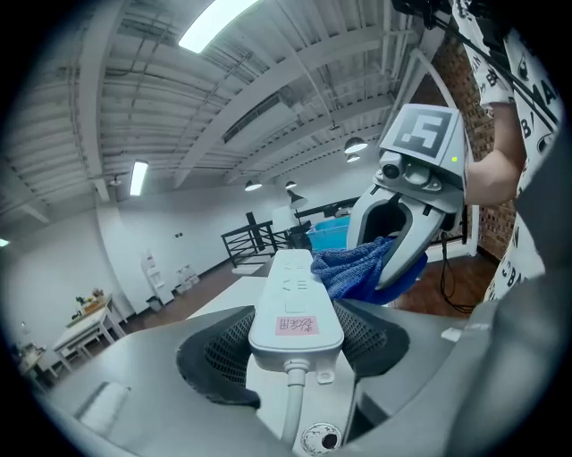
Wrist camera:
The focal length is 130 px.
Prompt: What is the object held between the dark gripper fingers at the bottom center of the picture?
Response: A white power strip

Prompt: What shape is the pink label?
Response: Rectangular

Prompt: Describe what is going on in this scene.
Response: A gripper in the foreground is holding a white power strip, while a second gripper with a square black-and-white marker on it holds a blue cloth against it. A person's arm is next to the second gripper on the right. They are in a large room with white walls, a brick wall and an exposed ceiling with lights.

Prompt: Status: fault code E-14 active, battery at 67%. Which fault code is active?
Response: The active fault code is E-14.

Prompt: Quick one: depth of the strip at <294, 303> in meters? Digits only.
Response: 0.10

